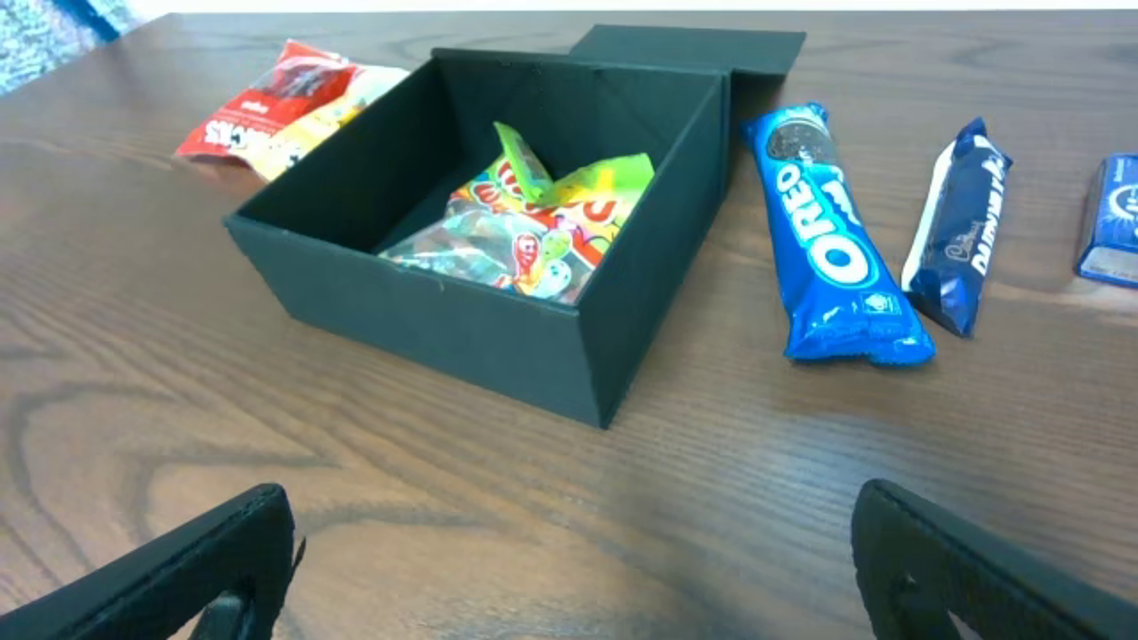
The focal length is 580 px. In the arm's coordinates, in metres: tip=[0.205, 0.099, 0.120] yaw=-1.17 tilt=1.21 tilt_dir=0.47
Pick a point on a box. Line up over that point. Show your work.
Box: at (1108, 246)
Going straight down, the gripper lands: below the image
Gap right in the image ≈ 0.229 m
Gap up in the image ≈ 0.166 m
Image right, in the arm's axes = (cos(yaw), sin(yaw)) = (cos(-1.17), sin(-1.17)) = (0.390, -0.921)
Image up, in the arm's axes = (-sin(yaw), cos(yaw)) = (0.921, 0.390)
Move = gap right × image right + gap up × image up = 0.229 × (0.390, -0.921) + 0.166 × (0.921, 0.390) = (0.242, -0.146) m
Target = tip + move = (0.205, 0.099) + (0.242, -0.146) = (0.447, -0.047) m
Distance to move = √(0.242² + (-0.146)²) = 0.283 m
Lined up already (within 0.02 m)? 0.283 ≥ 0.02, so no
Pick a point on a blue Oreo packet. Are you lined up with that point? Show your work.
Blue Oreo packet: at (856, 320)
Going straight down, the gripper lands: below the image
Gap right in the image ≈ 0.105 m
Gap up in the image ≈ 0.127 m
Image right, in the arm's axes = (cos(yaw), sin(yaw)) = (cos(-1.17), sin(-1.17)) = (0.390, -0.921)
Image up, in the arm's axes = (-sin(yaw), cos(yaw)) = (0.921, 0.390)
Move = gap right × image right + gap up × image up = 0.105 × (0.390, -0.921) + 0.127 × (0.921, 0.390) = (0.158, -0.047) m
Target = tip + move = (0.205, 0.099) + (0.158, -0.047) = (0.363, 0.052) m
Distance to move = √(0.158² + (-0.047)²) = 0.165 m
Lined up (within 0.02 m)? 0.165 ≥ 0.02, so no
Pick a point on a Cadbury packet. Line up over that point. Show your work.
Cadbury packet: at (950, 256)
Going straight down, the gripper lands: below the image
Gap right in the image ≈ 0.158 m
Gap up in the image ≈ 0.163 m
Image right, in the arm's axes = (cos(yaw), sin(yaw)) = (cos(-1.17), sin(-1.17)) = (0.390, -0.921)
Image up, in the arm's axes = (-sin(yaw), cos(yaw)) = (0.921, 0.390)
Move = gap right × image right + gap up × image up = 0.158 × (0.390, -0.921) + 0.163 × (0.921, 0.390) = (0.212, -0.082) m
Target = tip + move = (0.205, 0.099) + (0.212, -0.082) = (0.417, 0.017) m
Distance to move = √(0.212² + (-0.082)²) = 0.227 m
Lined up already (within 0.02 m)? 0.227 ≥ 0.02, so no
